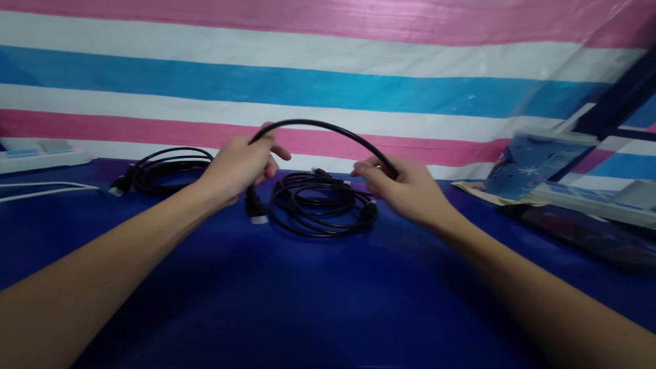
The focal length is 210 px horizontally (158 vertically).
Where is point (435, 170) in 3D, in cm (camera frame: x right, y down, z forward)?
(23.8, -4.1, 51.2)

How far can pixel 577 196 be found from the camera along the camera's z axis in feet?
1.436

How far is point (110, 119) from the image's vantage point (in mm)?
382

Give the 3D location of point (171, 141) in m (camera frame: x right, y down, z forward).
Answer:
(-0.332, -0.121, 0.429)

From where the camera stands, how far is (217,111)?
0.412 meters

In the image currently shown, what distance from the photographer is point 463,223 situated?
0.635 feet

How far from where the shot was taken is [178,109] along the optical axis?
15.72 inches

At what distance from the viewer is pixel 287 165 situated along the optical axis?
434 millimetres

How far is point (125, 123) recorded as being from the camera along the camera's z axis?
389 mm

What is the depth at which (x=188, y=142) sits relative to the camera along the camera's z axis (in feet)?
1.418

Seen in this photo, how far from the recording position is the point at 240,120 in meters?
0.415
